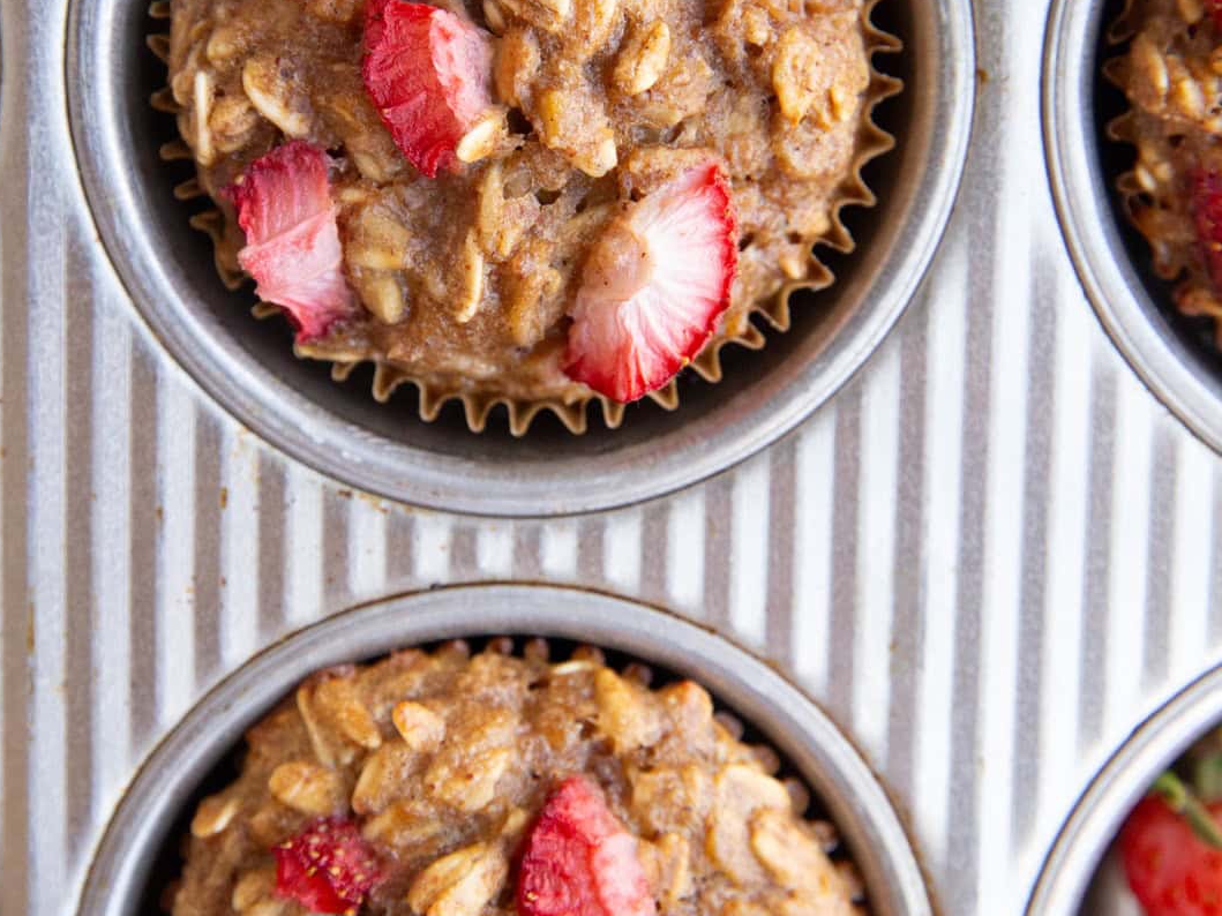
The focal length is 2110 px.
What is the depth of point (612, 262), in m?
0.165
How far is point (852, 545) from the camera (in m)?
0.179
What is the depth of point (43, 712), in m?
0.180
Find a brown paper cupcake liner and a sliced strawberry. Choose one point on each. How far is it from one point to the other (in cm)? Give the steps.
Brown paper cupcake liner: at (434, 387), depth ≈ 17.9 cm
Sliced strawberry: at (653, 287), depth ≈ 16.4 cm
Offset across the image ≈ 1.9 cm
Depth offset = 17.9 - 16.4 = 1.5 cm
Distance = √(offset across the image² + depth offset²) = √(1.9² + 1.5²) = 2.4 cm
